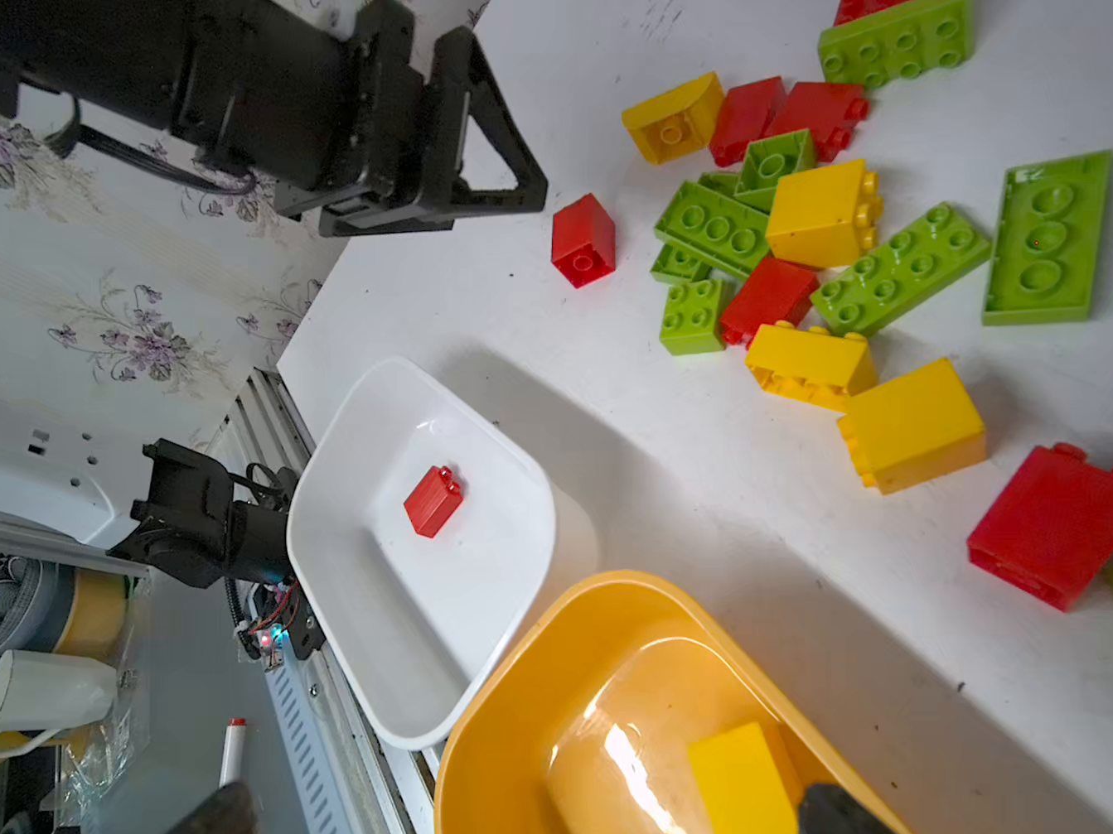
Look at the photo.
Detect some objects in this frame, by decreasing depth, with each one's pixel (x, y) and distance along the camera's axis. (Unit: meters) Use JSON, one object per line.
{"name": "red toy brick", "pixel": [437, 495], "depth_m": 0.400}
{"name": "red toy brick", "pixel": [583, 248], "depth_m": 0.365}
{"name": "yellow toy brick", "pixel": [679, 122], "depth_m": 0.350}
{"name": "green toy brick", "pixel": [672, 266], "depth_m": 0.337}
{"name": "red toy brick", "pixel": [747, 111], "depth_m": 0.326}
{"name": "green toy brick", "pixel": [728, 233], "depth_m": 0.306}
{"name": "green toy brick", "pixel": [693, 310], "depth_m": 0.302}
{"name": "green toy brick", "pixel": [767, 161], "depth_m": 0.300}
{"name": "red toy brick", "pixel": [832, 113], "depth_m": 0.292}
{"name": "red toy brick", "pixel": [777, 290], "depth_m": 0.282}
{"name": "green toy brick", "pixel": [909, 39], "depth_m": 0.270}
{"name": "yellow toy brick", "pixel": [825, 217], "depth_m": 0.260}
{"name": "green toy brick", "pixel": [942, 246], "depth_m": 0.245}
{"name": "yellow toy brick", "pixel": [816, 367], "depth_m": 0.243}
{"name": "green toy brick", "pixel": [1047, 240], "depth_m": 0.223}
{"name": "yellow toy brick", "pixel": [922, 425], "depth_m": 0.212}

